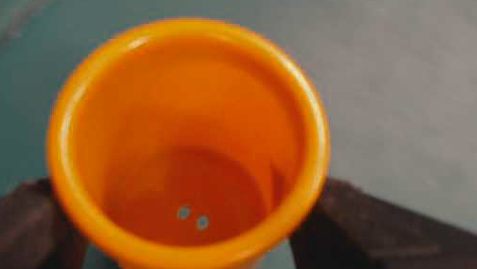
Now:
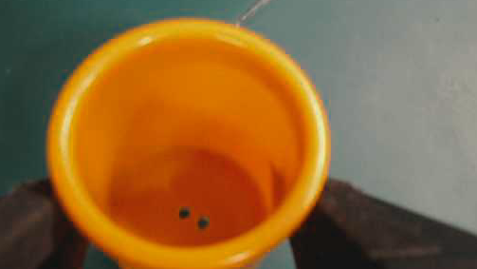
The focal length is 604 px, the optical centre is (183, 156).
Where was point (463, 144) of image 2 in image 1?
hidden
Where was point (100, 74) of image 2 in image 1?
moved
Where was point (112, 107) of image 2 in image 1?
moved
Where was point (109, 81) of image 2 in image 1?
moved
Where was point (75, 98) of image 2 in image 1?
moved
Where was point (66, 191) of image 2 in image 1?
moved
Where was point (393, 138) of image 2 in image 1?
hidden
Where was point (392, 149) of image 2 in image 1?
hidden
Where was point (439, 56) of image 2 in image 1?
hidden
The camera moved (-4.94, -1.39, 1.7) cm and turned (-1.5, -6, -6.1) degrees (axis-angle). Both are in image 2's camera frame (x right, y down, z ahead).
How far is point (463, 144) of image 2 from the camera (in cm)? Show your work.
Same point in image 1: hidden, so can't triangulate
Estimated depth ≈ 18.1 cm
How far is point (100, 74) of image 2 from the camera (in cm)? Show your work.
Same point in image 1: it moved, so can't triangulate
Estimated depth ≈ 12.6 cm
